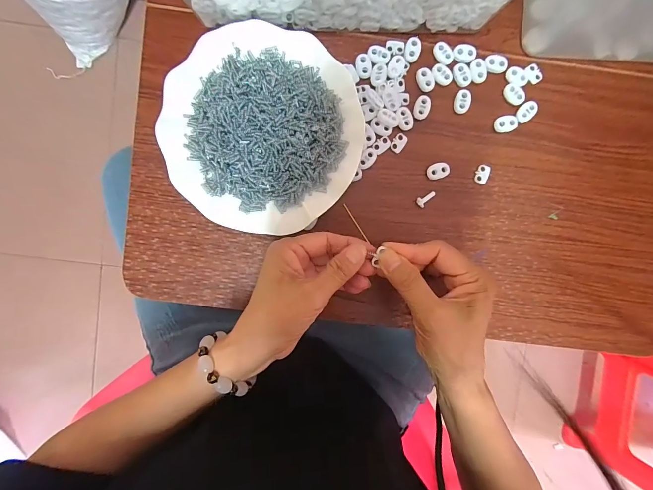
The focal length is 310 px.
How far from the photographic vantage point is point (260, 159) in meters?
0.290

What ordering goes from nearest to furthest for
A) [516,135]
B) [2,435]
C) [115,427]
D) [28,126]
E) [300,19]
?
[115,427] < [300,19] < [516,135] < [2,435] < [28,126]

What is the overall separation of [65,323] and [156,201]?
3.031 feet

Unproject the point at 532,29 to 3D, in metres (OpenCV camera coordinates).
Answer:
(0.200, -0.209, 0.298)

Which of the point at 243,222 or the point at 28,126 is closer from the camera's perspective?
the point at 243,222

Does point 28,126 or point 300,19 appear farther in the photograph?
point 28,126

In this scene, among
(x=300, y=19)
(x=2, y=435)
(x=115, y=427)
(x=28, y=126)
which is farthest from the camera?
(x=28, y=126)

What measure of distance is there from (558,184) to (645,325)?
6.88 inches

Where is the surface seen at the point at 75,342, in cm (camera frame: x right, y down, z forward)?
(-77.5, 30.1, 94.8)

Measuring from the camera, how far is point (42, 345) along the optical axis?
0.902 metres

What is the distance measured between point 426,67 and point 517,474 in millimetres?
391

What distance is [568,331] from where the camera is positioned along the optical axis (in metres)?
0.326

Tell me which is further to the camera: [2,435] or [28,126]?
[28,126]

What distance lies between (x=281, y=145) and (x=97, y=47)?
2.769 ft

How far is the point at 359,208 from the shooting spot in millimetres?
315

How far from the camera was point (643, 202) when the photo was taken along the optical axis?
1.050 ft

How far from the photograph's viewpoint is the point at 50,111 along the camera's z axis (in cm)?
93.1

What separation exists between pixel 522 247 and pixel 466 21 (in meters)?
0.228

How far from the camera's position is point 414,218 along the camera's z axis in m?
0.316

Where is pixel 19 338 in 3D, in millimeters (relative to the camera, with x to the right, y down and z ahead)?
(-859, 261, 859)

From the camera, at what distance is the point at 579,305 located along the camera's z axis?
0.325m

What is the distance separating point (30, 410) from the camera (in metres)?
0.869

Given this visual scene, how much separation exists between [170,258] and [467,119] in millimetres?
335
